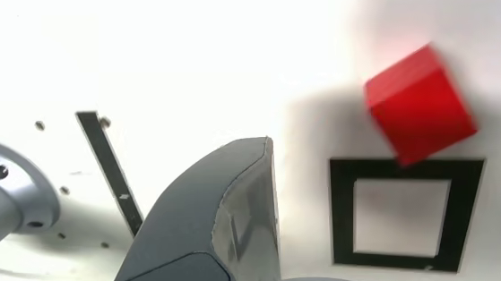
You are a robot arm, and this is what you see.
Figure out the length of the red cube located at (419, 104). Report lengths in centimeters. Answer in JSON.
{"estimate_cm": 5.4}
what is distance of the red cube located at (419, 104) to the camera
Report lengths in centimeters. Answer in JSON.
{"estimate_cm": 16.6}
